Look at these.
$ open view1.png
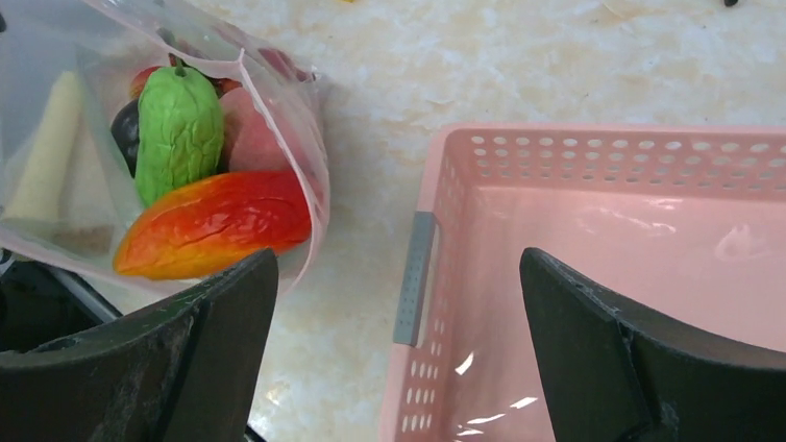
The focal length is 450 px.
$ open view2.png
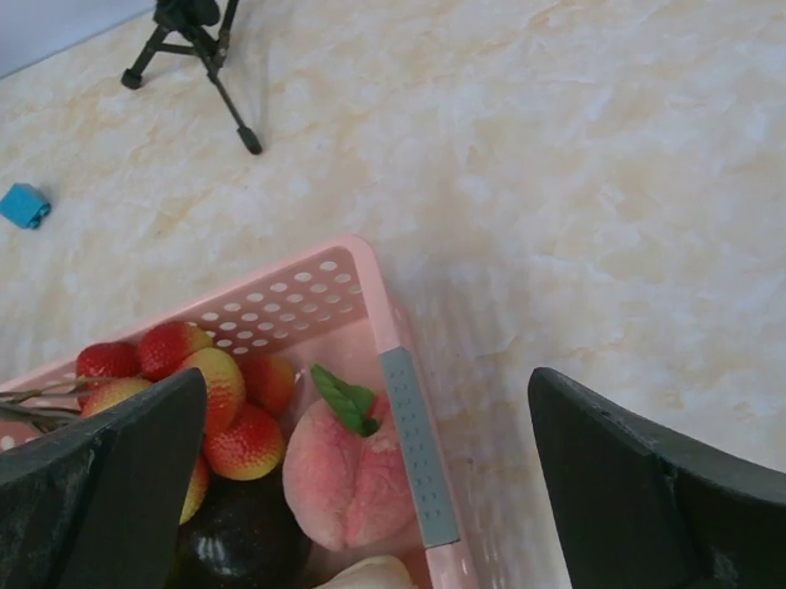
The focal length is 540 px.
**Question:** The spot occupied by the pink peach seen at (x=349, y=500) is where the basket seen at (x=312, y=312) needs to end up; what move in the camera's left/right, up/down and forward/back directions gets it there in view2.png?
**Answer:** 2.5 centimeters to the right; 8.1 centimeters down; 7.2 centimeters back

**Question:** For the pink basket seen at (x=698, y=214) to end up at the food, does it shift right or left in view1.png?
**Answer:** left

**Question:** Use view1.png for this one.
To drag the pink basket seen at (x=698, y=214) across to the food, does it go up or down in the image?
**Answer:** up

